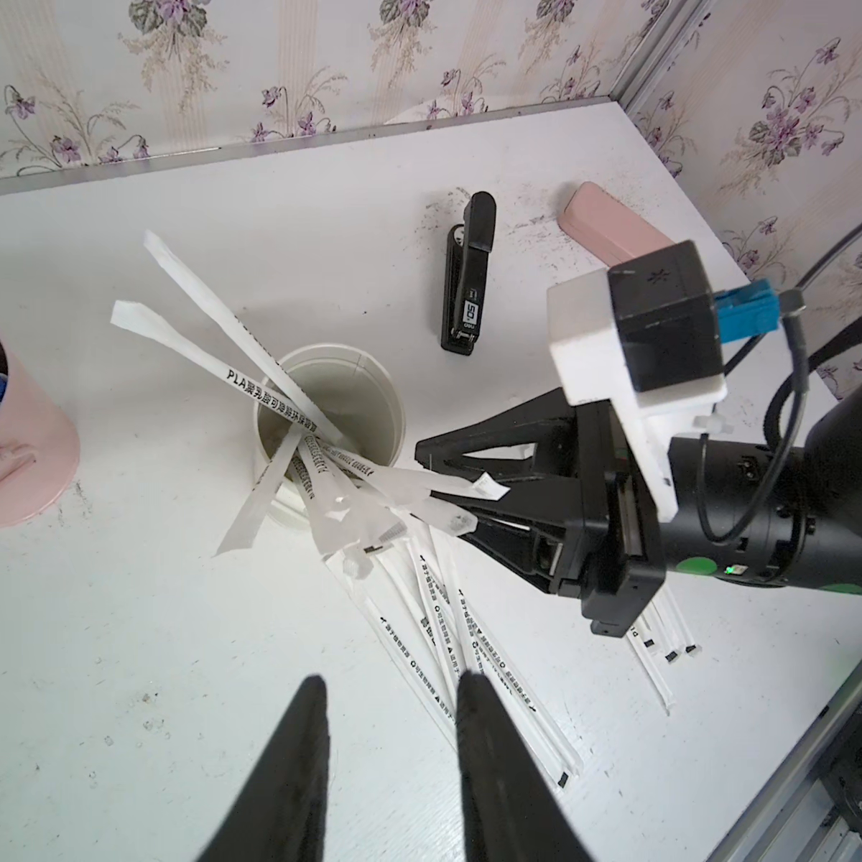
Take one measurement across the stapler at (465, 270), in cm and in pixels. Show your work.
Real span ≈ 15.2 cm
Edges: (453, 352), (477, 191)
Apparent span = √((477 − 453)² + (352 − 191)²) = 163 px
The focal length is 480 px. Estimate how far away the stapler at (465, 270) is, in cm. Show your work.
Depth = focal length × real span ÷ apparent span = 480 × 15.2 ÷ 163 = 44.8 cm
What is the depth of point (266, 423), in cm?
29.4
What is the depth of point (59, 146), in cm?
43.5
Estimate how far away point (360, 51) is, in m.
0.510
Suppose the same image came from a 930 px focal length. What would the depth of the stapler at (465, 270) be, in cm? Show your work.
Depth = focal length × real span ÷ apparent span = 930 × 15.2 ÷ 163 = 86.7 cm
